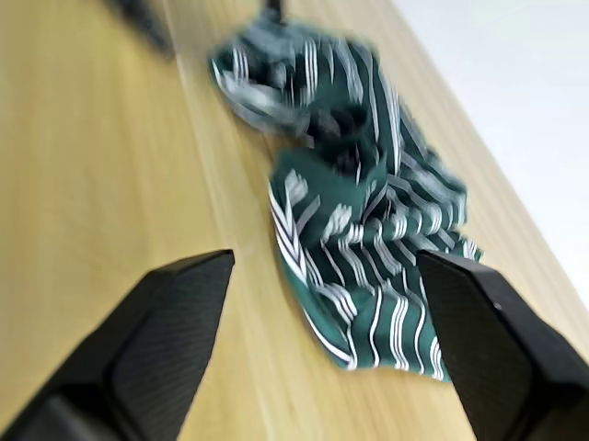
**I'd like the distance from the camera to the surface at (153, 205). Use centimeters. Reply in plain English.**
The range from the camera to the surface at (153, 205) is 17.3cm.

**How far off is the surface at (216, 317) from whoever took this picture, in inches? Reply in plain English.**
The distance between the lens and the surface at (216, 317) is 3.5in.

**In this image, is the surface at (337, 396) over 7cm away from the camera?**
Yes.

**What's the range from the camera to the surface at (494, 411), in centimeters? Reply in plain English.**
In camera coordinates, the surface at (494, 411) has a depth of 5.9cm.

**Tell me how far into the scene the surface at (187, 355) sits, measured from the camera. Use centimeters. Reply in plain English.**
From where the picture was taken, the surface at (187, 355) is about 7.0cm away.

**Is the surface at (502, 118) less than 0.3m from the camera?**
No.

